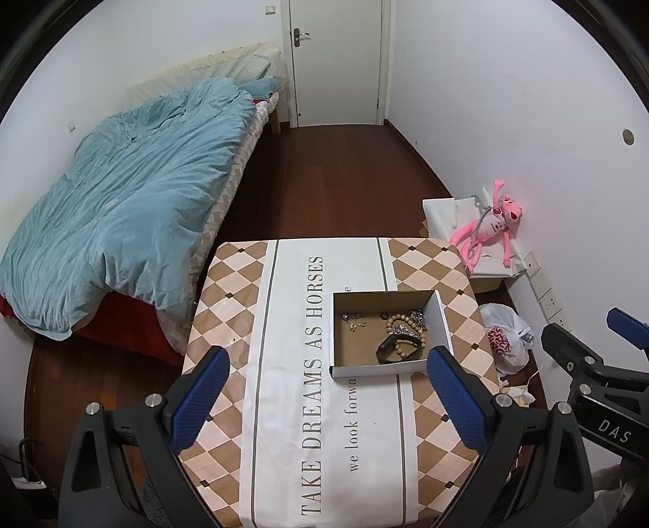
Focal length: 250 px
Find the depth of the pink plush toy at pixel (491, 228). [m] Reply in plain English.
Close to 0.811 m.
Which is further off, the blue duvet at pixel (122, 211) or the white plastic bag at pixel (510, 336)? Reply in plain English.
I'd go with the white plastic bag.
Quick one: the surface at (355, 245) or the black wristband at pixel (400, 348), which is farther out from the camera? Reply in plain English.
The surface at (355, 245) lies farther out.
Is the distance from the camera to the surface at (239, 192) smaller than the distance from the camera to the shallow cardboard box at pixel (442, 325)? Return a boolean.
False
